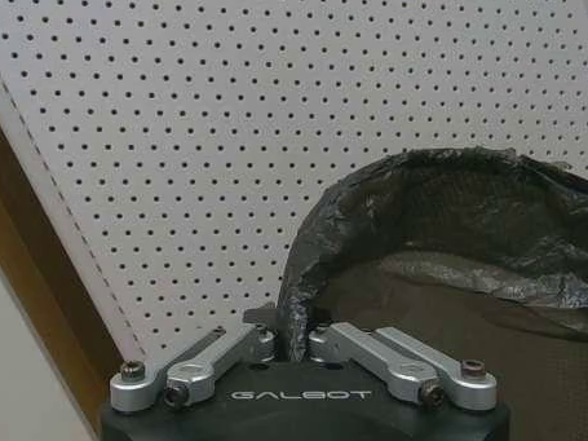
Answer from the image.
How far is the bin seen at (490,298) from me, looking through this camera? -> That's 10.7in.
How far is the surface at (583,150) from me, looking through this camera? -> That's 19.9in.
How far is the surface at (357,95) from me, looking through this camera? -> That's 17.5in.
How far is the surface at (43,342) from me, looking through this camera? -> That's 17.7in.
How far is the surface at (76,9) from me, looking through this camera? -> That's 14.9in.
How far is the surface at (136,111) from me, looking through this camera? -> That's 15.9in.
